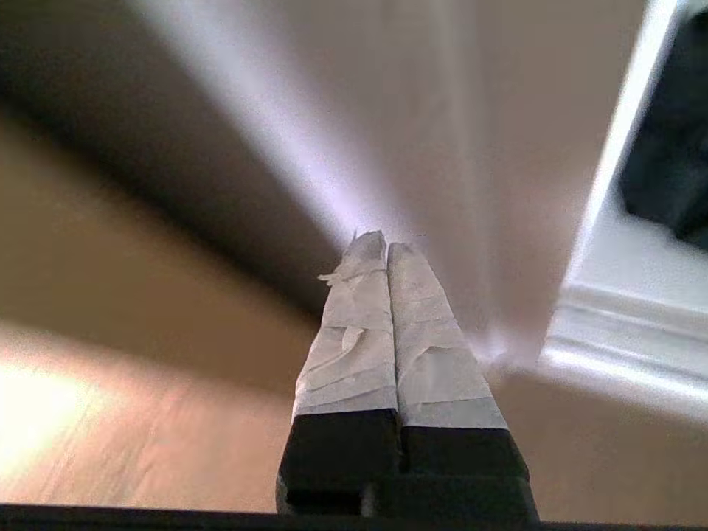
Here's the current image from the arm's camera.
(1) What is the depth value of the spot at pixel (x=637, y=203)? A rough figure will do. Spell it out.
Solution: Five hundred sixty-four millimetres
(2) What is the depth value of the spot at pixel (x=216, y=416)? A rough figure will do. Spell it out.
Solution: Seven hundred sixty-five millimetres
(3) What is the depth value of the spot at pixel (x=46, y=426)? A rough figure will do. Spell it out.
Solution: Eight hundred fifty-nine millimetres
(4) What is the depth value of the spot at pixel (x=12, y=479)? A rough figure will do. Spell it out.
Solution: Eight hundred thirty-five millimetres
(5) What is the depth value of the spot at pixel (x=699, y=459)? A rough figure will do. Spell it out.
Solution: Five hundred seventy-one millimetres
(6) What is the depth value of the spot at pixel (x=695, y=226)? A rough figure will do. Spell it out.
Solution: Five hundred twenty-four millimetres
